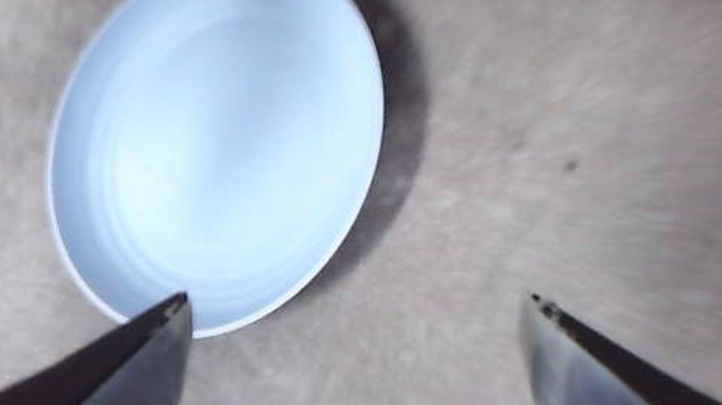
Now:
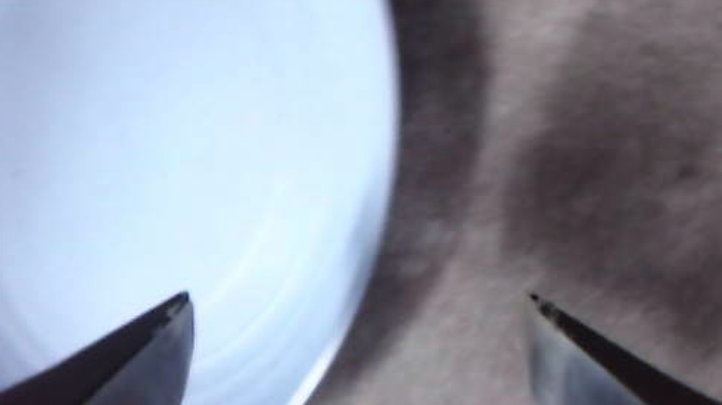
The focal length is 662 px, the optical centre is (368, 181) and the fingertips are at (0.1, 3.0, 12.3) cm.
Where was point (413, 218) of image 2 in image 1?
[388, 175]
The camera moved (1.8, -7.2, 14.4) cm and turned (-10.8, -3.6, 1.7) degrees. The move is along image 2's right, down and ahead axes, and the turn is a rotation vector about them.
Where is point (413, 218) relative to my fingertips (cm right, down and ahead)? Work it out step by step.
In image 1: (388, 175)
Lens distortion: small
With the camera's turn undone = (388, 175) rotated by (10.8, 3.6, -1.7) degrees = (429, 47)
Parallax in y = 47 - 218 = -171 px
Pixels from centre = 47 - 181 = -134 px
Depth = (focal length · move down - pixels from centre · move ahead) / parallax = (662 · (-7.2) - (-134) · 14.4) / (-171) = (-4766.4 - (-1929.6)) / (-171) = -2836.8 / (-171) = 16.6 cm
Right of the camera = (x - centre x) · depth / focal length = (413 - 368) · 16.6 / 662 = 1.1 cm
Down from the camera = (y - centre y) · depth / focal length = (218 - 181) · 16.6 / 662 = 0.9 cm
From the fingertips = (right, down, depth) - fingertips = (1.1, 0.9, 16.6) - (0.1, 3.0, 12.3) = (1.0, -2.1, 4.3) cm
Between the fingers? no
